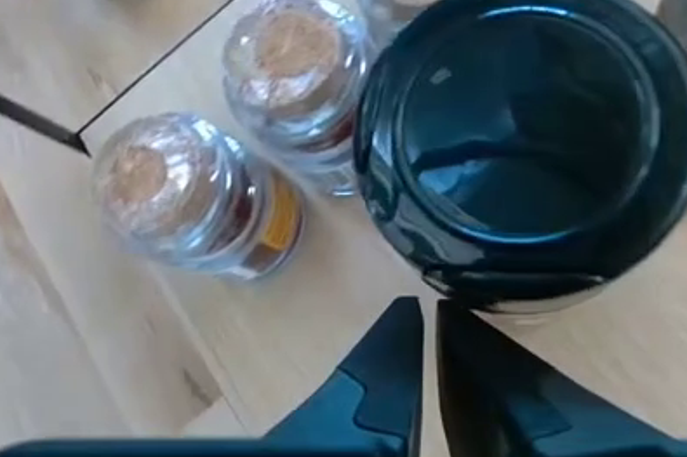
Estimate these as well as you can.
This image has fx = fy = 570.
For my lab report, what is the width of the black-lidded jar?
Something like 1.7 in.
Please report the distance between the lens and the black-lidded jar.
2.8 in or so.
